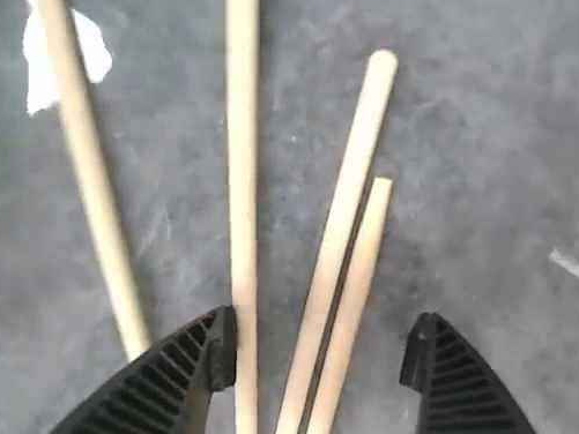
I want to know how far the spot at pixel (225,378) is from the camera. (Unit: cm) 11.2
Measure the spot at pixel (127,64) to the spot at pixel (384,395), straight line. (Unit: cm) 10.0
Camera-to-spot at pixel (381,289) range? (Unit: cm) 12.4
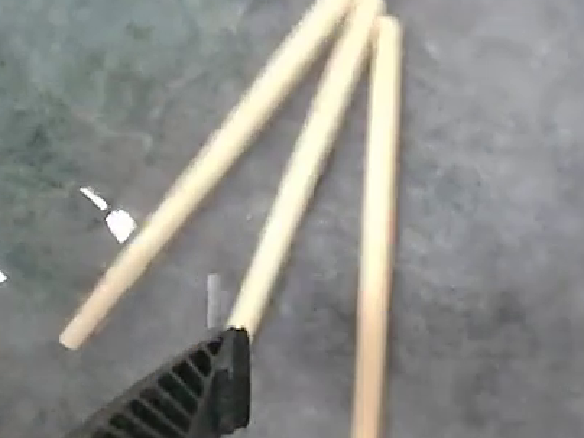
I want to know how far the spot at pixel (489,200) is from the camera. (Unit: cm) 14.0
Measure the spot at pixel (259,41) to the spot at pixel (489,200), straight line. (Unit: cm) 6.0
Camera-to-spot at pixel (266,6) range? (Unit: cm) 13.9
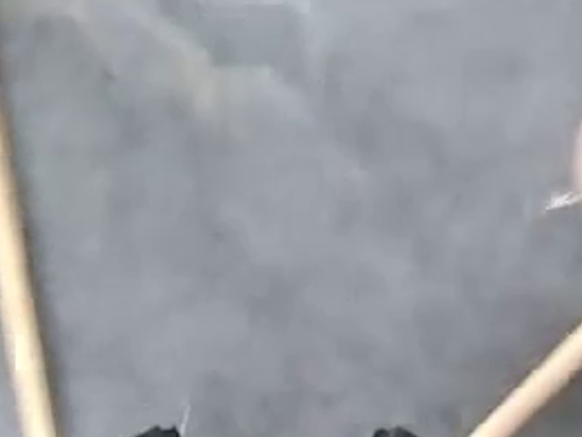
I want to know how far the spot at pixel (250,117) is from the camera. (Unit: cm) 21.7
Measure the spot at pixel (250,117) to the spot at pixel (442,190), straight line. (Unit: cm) 4.4
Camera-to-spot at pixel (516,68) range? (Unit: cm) 21.8
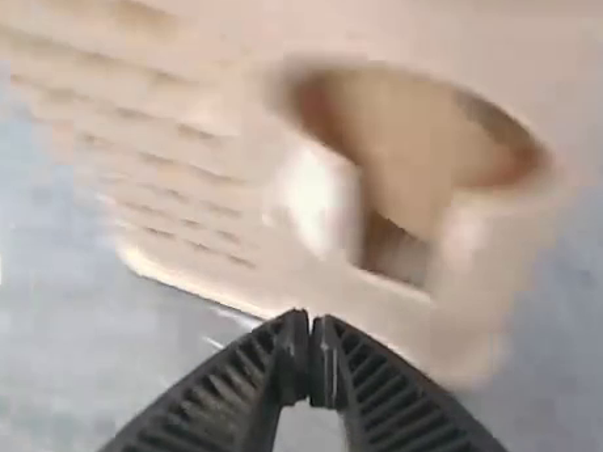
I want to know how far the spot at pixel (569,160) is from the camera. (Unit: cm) 9.3
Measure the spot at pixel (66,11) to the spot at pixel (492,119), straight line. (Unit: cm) 7.8
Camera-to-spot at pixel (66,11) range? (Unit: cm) 11.1
